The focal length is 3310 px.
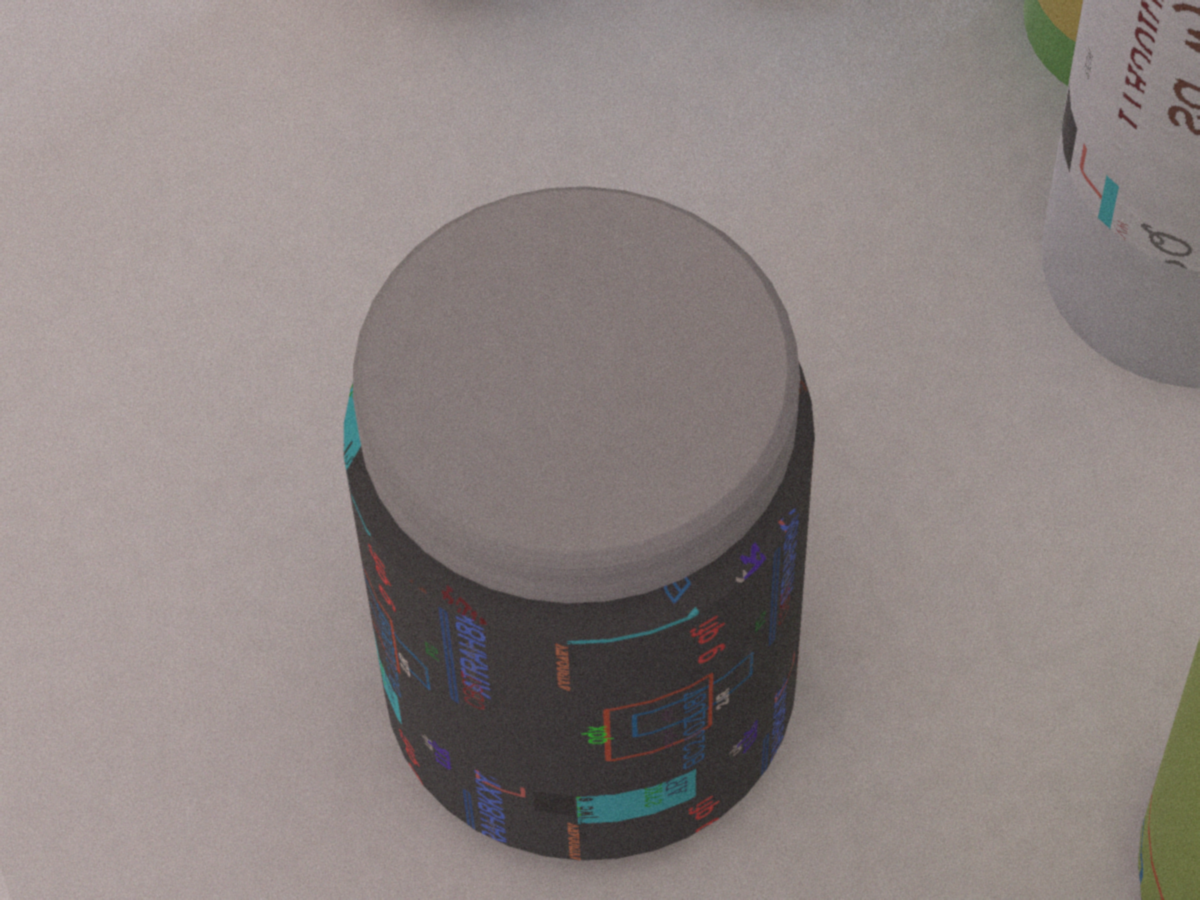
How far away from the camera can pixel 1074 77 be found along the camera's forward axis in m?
0.599

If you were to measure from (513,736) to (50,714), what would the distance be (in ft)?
0.351

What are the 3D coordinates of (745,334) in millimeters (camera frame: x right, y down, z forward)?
(23, -18, 512)

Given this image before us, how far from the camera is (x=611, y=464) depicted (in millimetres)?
501

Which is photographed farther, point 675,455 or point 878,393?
point 878,393

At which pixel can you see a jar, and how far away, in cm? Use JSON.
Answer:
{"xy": [582, 518], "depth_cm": 49.7}

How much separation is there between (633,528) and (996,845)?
12.9 centimetres

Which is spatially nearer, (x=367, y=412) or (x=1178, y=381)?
(x=367, y=412)

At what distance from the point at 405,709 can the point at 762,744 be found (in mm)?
63

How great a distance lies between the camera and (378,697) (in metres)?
0.607

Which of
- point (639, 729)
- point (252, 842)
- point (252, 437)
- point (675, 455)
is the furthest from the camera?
point (252, 437)

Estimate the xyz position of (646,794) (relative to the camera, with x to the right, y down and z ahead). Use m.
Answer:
(0.008, 0.059, 0.562)

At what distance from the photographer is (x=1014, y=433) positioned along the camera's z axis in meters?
0.632

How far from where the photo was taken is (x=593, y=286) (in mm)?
517

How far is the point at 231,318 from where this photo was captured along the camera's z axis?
64.8 centimetres

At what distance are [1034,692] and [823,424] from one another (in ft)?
0.223

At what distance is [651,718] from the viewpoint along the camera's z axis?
53.7 cm

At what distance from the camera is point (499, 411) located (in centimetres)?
50.6
